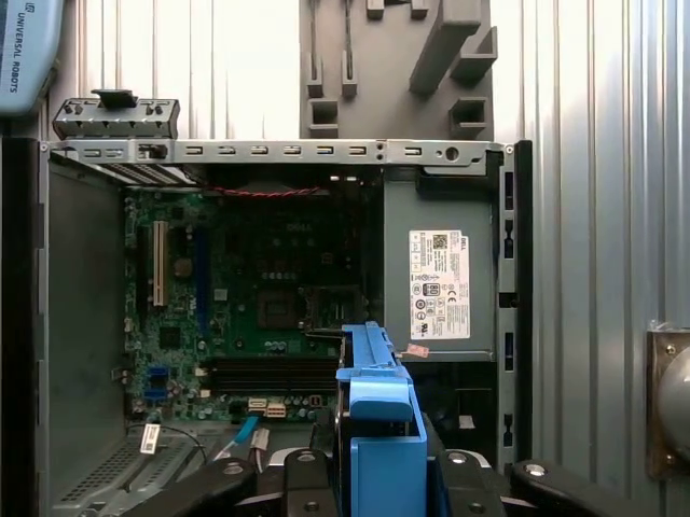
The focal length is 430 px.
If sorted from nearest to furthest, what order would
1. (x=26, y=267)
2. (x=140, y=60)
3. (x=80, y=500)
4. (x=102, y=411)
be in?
(x=26, y=267) < (x=80, y=500) < (x=102, y=411) < (x=140, y=60)

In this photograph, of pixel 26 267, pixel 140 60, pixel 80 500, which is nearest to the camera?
pixel 26 267

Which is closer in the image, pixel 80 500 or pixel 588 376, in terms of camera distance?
pixel 80 500

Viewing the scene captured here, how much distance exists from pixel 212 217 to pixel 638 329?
1.568 feet

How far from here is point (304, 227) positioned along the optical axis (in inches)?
17.28

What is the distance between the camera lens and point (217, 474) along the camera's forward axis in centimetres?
9.9

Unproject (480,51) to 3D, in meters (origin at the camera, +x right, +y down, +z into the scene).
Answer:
(0.143, -0.226, 0.447)

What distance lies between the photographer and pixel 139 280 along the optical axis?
1.418ft

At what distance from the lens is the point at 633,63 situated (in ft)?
1.543

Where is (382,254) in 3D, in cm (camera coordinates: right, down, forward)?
(2.7, -0.7, 31.4)

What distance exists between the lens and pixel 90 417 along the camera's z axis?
0.380 m

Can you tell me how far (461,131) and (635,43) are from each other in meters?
0.236

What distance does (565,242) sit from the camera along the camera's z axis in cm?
46.7

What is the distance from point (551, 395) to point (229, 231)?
0.390 meters

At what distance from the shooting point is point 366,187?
1.315 ft

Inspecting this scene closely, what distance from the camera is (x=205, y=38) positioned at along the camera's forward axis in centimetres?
45.9

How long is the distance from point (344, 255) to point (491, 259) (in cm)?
17.1

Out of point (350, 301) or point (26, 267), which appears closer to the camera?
point (26, 267)

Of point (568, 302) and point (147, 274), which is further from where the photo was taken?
point (568, 302)

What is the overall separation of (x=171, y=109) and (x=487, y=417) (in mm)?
330

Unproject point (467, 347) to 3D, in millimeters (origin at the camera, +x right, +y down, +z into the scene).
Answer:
(87, 59, 303)

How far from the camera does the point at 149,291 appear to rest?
433mm

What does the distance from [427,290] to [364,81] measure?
0.869 feet
